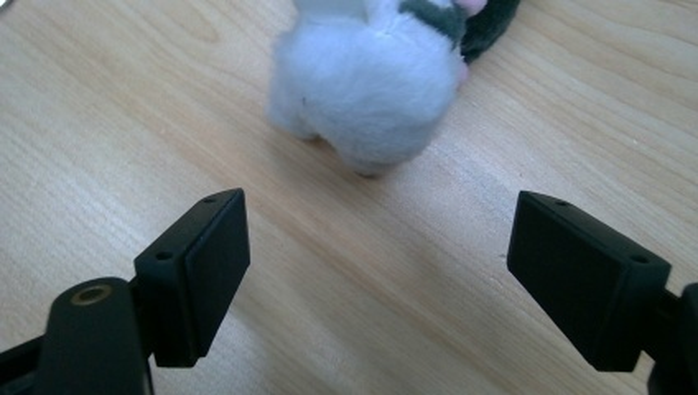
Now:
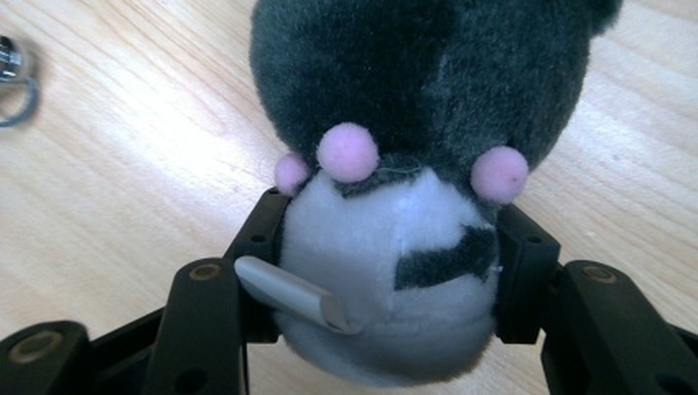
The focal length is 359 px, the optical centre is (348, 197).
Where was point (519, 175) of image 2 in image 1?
out of view
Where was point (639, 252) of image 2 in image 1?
[607, 163]
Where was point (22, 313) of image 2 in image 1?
out of view
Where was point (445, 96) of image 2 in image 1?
out of view
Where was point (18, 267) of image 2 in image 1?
out of view
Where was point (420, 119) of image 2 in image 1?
out of view
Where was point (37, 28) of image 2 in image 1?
out of view
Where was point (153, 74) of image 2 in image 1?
out of view
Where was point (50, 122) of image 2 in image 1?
[21, 17]
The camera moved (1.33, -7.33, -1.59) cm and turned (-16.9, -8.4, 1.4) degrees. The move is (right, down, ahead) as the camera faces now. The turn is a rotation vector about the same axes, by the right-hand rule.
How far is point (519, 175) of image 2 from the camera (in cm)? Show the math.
Match in image 1: out of view, so can't triangulate
Estimated depth ≈ 5.8 cm
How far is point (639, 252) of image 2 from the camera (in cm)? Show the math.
Match in image 1: (607, 163)
Lens distortion: small
Corrected for the turn = (607, 163) rotated by (16.9, 8.4, -1.4) degrees = (723, 27)
Parallax in y = 27 - 252 = -225 px
Pixels from centre = 27 - 197 = -170 px
Depth = (focal length × move down - pixels from centre × move ahead) / parallax = (359 × (-7.33) - (-170) × (-1.59)) / (-225) = (-2631.47 - 270.3) / (-225) = -2901.77 / (-225) = 12.9 cm
